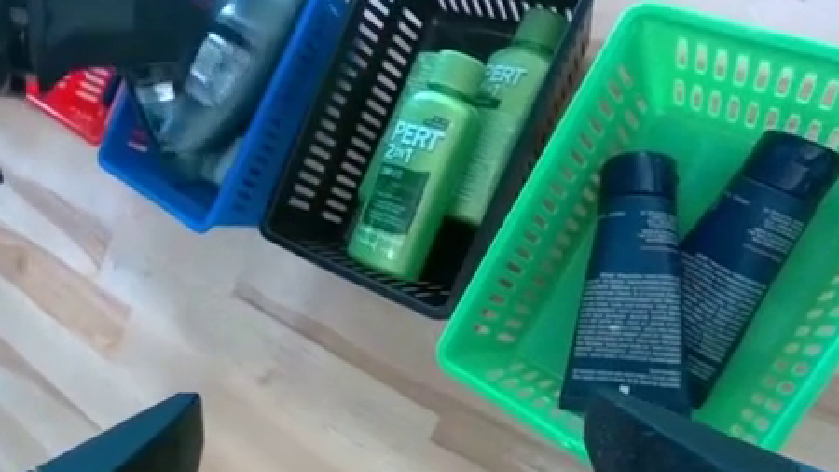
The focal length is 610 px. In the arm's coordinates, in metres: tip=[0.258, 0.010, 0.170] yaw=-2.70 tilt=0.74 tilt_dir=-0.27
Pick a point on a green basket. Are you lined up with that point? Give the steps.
Green basket: at (728, 120)
Spot straight below the gripper: (615, 401)
Offset right in the image ≈ 0.046 m
Offset up in the image ≈ 0.111 m
Image right, in the arm's axes = (cos(yaw), sin(yaw)) = (cos(-2.70), sin(-2.70)) = (-0.904, -0.427)
Image up, in the arm's axes = (-sin(yaw), cos(yaw)) = (0.427, -0.904)
Move = offset right · image right + offset up · image up = 0.046 · (-0.904, -0.427) + 0.111 · (0.427, -0.904) = (0.006, -0.120) m
Target = tip + move = (0.258, 0.010) + (0.006, -0.120) = (0.264, -0.110) m
Distance to move = √(0.006² + (-0.120)²) = 0.120 m
Lined up (within 0.02 m)? 0.120 ≥ 0.02, so no
